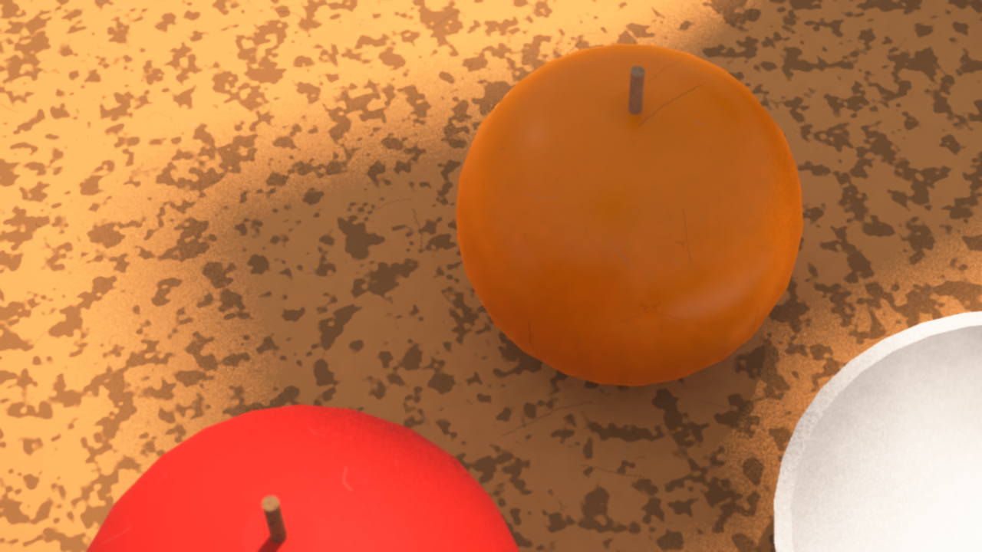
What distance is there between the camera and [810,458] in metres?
0.311

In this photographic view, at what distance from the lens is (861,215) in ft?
1.228

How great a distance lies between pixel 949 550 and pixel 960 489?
1.3cm

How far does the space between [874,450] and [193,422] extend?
5.29 inches

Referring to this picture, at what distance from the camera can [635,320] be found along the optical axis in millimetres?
310

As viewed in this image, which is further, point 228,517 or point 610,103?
point 610,103

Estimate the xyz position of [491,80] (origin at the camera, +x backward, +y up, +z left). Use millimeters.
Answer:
(-400, 45, 0)

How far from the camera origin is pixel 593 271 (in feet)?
1.005

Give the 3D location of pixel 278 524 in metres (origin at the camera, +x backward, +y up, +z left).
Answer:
(-0.249, -0.036, 0.031)

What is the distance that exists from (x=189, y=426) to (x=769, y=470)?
11.6 centimetres

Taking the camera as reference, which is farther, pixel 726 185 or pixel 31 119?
pixel 31 119

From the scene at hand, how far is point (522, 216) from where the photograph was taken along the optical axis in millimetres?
311

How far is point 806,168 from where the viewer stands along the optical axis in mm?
382

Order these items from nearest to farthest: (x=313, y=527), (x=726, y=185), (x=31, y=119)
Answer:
(x=313, y=527), (x=726, y=185), (x=31, y=119)

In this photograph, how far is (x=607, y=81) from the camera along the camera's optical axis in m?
0.317

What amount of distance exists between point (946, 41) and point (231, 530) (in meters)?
0.228

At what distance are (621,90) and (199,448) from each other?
4.04 inches

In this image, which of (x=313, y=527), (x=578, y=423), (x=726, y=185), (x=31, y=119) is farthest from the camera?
(x=31, y=119)

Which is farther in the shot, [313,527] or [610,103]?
[610,103]

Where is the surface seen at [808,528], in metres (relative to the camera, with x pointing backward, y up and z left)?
(-0.309, -0.045, -0.057)

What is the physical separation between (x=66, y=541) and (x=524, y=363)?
97 mm

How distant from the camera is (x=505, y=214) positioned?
313 mm

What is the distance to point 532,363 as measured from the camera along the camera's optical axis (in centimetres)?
35.4
